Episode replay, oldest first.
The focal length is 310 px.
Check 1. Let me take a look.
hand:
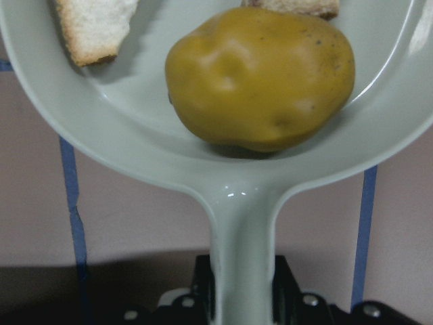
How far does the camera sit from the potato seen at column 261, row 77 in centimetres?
13.1 centimetres
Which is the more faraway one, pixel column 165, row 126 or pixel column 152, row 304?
pixel column 152, row 304
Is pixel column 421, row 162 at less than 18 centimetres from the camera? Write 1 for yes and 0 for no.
0
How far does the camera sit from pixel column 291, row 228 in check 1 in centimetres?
26.2 centimetres
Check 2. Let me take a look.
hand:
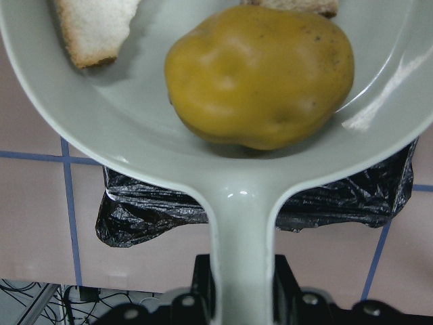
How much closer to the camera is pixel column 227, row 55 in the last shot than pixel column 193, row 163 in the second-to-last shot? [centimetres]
2.7 centimetres
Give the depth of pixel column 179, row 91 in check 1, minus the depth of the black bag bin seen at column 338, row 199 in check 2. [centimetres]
-22.8 centimetres
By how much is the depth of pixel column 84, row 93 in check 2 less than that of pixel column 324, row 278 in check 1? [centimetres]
10.5 centimetres
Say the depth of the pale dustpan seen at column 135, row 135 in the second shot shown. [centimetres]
17.0 centimetres
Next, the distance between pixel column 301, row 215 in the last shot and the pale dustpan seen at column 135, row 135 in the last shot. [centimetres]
26.9 centimetres
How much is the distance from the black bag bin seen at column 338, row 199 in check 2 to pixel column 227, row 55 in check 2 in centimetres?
28.9 centimetres
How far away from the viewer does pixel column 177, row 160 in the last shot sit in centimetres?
16.3 centimetres
